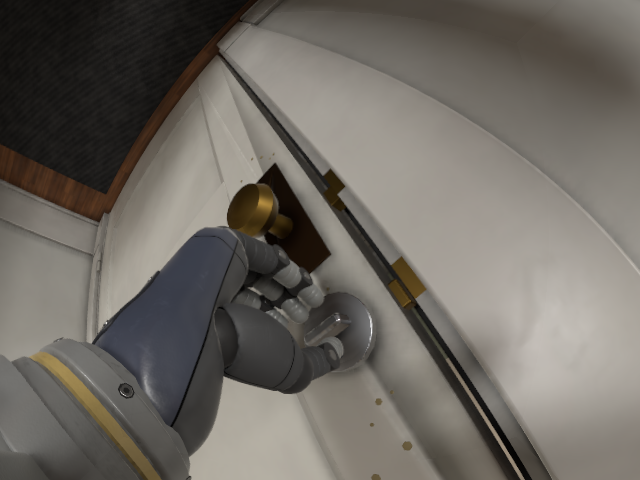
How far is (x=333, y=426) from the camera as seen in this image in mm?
190

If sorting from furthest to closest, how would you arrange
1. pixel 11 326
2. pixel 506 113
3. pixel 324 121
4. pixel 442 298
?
pixel 11 326, pixel 324 121, pixel 506 113, pixel 442 298

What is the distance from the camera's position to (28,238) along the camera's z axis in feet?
2.253

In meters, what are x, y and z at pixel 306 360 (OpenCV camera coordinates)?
(-0.006, 0.055, 0.125)

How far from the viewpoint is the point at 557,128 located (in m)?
0.153

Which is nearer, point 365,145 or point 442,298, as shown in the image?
point 442,298

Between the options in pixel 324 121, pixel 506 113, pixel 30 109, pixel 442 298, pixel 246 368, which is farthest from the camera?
pixel 30 109

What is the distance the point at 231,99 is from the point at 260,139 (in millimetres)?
219

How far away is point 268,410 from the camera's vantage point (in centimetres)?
24.2

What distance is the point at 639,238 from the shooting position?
3.97 inches

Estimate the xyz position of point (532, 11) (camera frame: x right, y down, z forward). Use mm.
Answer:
(227, -244, 182)

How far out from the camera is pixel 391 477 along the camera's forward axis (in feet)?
0.490

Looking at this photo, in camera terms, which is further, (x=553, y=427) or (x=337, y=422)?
(x=337, y=422)

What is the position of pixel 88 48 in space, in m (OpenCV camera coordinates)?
(-0.744, -0.615, 0.577)

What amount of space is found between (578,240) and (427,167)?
114 millimetres

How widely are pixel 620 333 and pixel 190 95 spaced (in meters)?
1.025

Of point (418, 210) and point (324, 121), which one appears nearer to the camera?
point (418, 210)

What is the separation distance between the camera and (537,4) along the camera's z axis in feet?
0.587

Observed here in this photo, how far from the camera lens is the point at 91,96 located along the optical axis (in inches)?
27.23

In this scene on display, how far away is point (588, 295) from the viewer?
106mm

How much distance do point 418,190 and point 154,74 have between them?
39.23 inches

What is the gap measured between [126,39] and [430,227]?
1041 mm

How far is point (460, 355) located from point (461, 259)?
6.0cm
